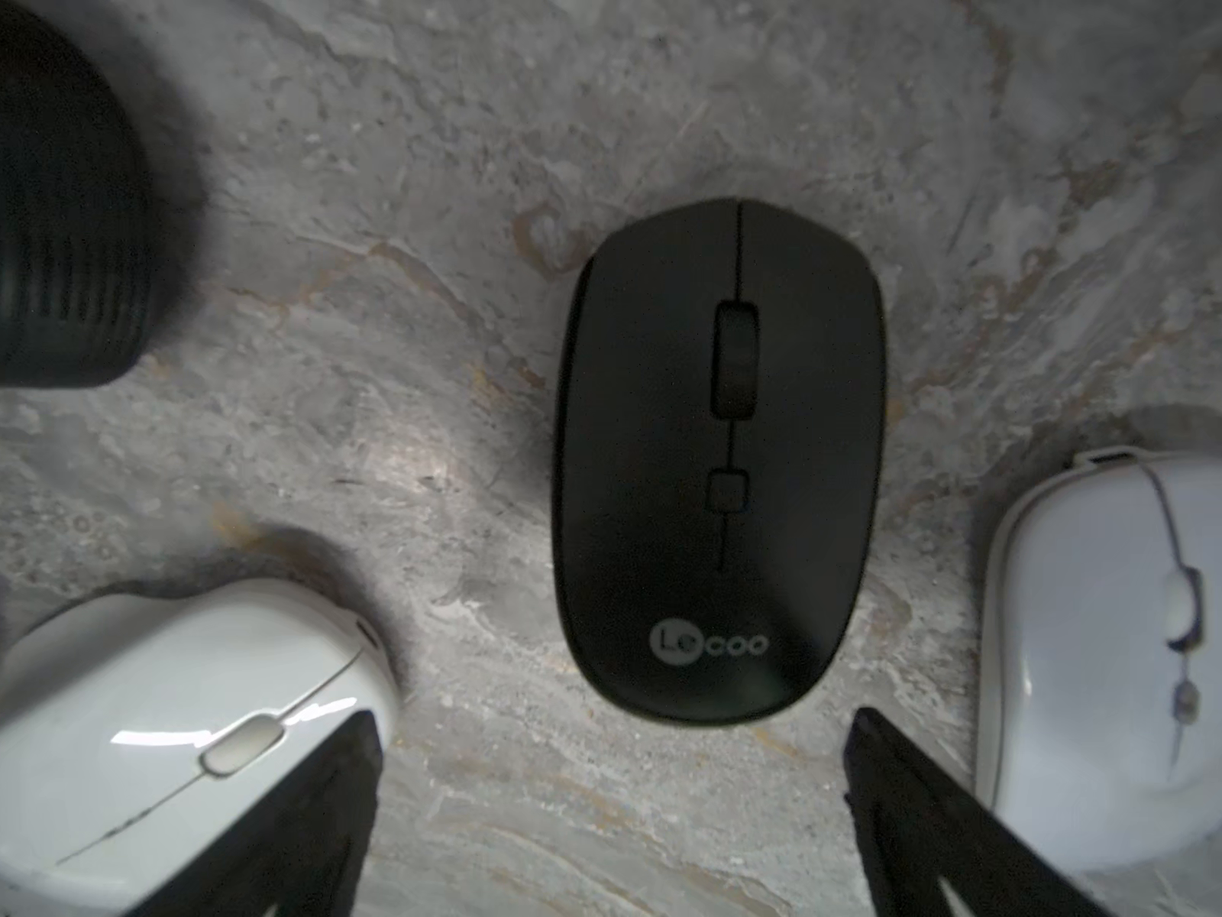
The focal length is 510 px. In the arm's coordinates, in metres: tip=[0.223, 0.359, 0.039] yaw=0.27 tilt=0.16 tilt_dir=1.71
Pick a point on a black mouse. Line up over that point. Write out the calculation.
Black mouse: pixel (719, 428)
Where the gripper would land: (619, 628)
Error right in the picture ≈ 0.015 m
Error up in the picture ≈ 0.056 m
Picture right, in the arm's axes = (cos(yaw), sin(yaw)) = (cos(0.27), sin(0.27)) = (0.964, 0.267)
Picture up, in the arm's axes = (-sin(yaw), cos(yaw)) = (-0.267, 0.964)
Move = error right × picture right + error up × picture up = 0.015 × (0.964, 0.267) + 0.056 × (-0.267, 0.964) = (0.000, 0.058) m
Goal = tip + move = (0.223, 0.359) + (0.000, 0.058) = (0.223, 0.417) m
Distance to move = √(0.000² + 0.058²) = 0.058 m
Already lined up (within 0.02 m)? 0.058 ≥ 0.02, so no
